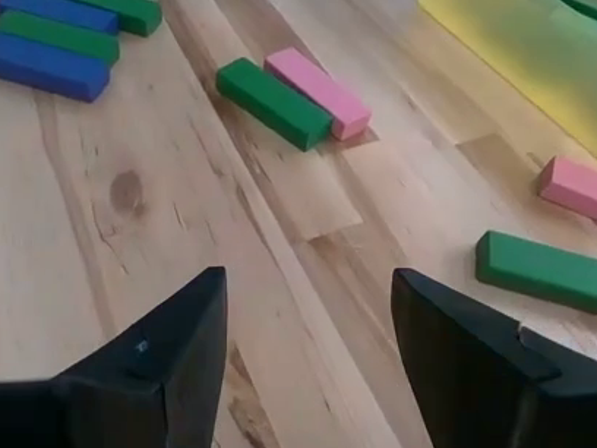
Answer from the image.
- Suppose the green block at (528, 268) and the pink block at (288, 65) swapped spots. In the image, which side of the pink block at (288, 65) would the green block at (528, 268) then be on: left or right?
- left
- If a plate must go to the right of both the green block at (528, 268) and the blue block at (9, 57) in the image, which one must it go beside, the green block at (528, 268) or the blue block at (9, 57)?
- the green block
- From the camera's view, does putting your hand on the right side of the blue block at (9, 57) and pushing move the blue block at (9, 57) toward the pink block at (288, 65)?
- no
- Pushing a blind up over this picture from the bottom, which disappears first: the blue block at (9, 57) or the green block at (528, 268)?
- the green block
